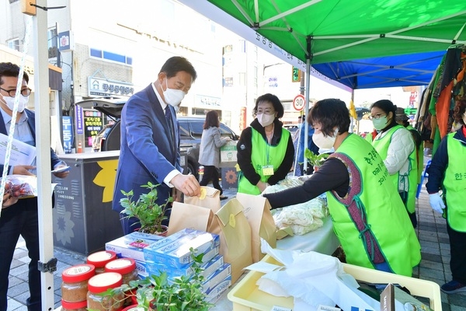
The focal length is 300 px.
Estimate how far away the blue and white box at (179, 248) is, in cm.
100.6
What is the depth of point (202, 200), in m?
1.351
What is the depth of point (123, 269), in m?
0.991
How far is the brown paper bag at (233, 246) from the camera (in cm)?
120.3
